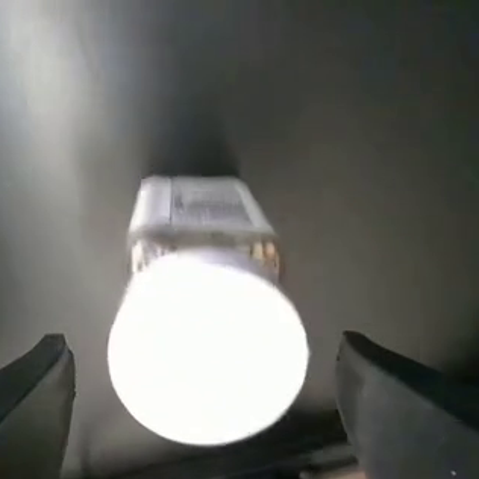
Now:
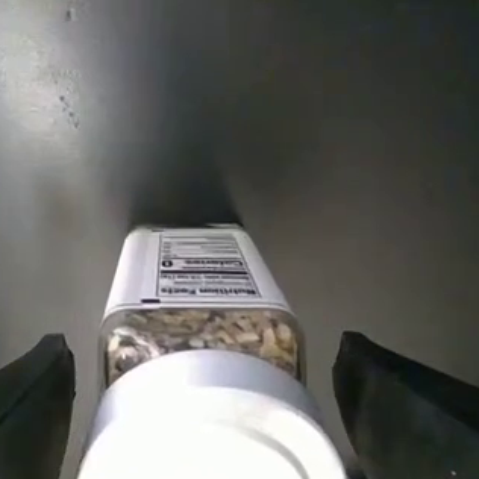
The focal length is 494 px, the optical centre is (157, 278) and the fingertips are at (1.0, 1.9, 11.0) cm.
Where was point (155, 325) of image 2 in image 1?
[168, 238]
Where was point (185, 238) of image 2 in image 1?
[193, 185]
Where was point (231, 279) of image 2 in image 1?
[231, 214]
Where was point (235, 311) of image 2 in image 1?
[232, 233]
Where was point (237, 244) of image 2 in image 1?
[236, 190]
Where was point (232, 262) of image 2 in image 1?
[232, 203]
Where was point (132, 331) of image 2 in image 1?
[151, 241]
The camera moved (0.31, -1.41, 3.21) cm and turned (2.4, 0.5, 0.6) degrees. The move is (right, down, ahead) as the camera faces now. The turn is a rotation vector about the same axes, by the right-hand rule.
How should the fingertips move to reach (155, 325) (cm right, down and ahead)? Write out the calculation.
Match in image 1: (168, 238)
Lens distortion: small
With the camera's turn undone = (168, 238) rotated by (-2.4, -0.5, -0.6) degrees = (163, 259)
Parallax in y = 259 - 325 = -66 px
Pixels from centre = 259 - 278 = -19 px
Depth = (focal length · move down - pixels from centre · move ahead) / parallax = (494 · (-1.41) - (-19) · 3.21) / (-66) = (-696.54 - (-60.99)) / (-66) = -635.55 / (-66) = 9.6 cm
Right of the camera = (x - centre x) · depth / focal length = (155 - 157) · 9.6 / 494 = 0.0 cm
Down from the camera = (y - centre y) · depth / focal length = (325 - 278) · 9.6 / 494 = 0.9 cm
Offset = (right, down, depth) - fingertips = (0.0, 0.9, 9.6) - (1.0, 1.9, 11.0) = (-1.0, -1.0, -1.4) cm
Is that point where the fingertips would close? maybe
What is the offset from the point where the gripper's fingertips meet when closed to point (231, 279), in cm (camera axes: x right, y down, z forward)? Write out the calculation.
Match in image 1: (231, 214)
Lens distortion: small
With the camera's turn undone = (231, 214) rotated by (-2.4, -0.5, -0.6) degrees = (226, 234)
Parallax in y = 234 - 279 = -45 px
Pixels from centre = 234 - 278 = -44 px
Depth = (focal length · move down - pixels from centre · move ahead) / parallax = (494 · (-1.41) - (-44) · 3.21) / (-45) = (-696.54 - (-141.24)) / (-45) = -555.3 / (-45) = 12.3 cm
Right of the camera = (x - centre x) · depth / focal length = (231 - 157) · 12.3 / 494 = 1.8 cm
Down from the camera = (y - centre y) · depth / focal length = (279 - 278) · 12.3 / 494 = 0.0 cm
Offset = (right, down, depth) - fingertips = (1.8, 0.0, 12.3) - (1.0, 1.9, 11.0) = (0.8, -1.9, 1.3) cm
Is that point where the fingertips would close? no
